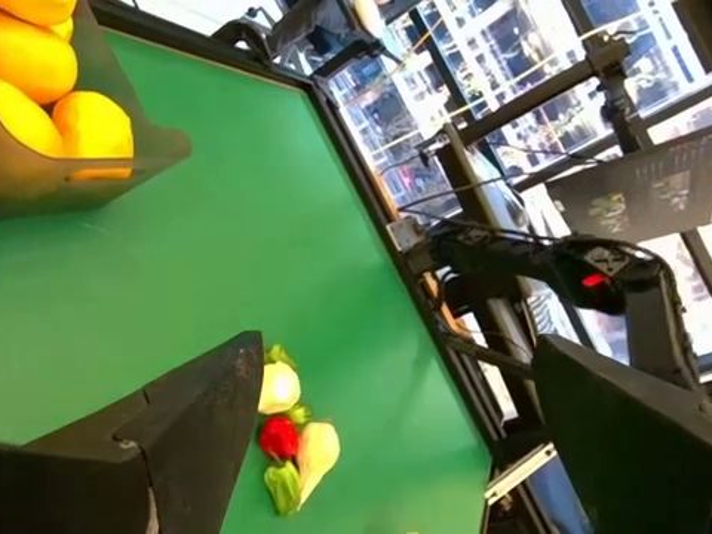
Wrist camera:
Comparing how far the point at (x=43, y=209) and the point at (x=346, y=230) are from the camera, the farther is the point at (x=346, y=230).
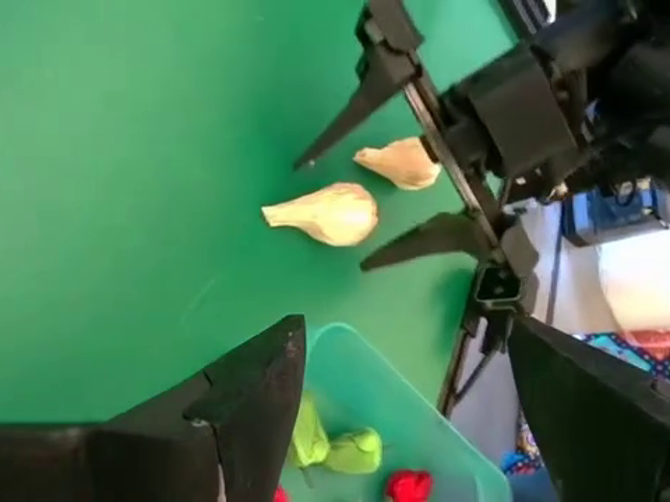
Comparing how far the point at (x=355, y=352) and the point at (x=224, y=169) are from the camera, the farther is the point at (x=224, y=169).
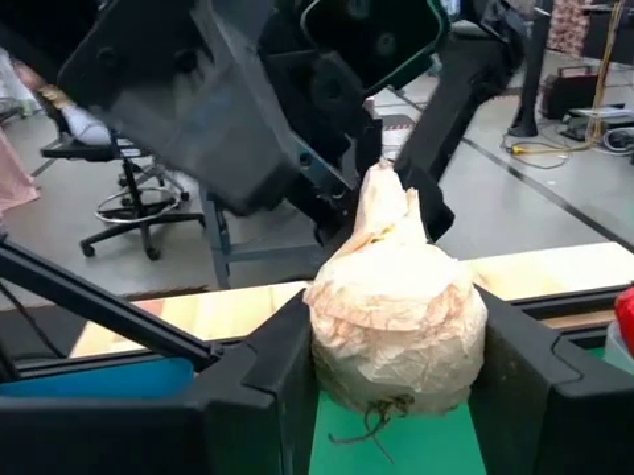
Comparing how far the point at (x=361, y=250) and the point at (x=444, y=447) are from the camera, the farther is the point at (x=444, y=447).
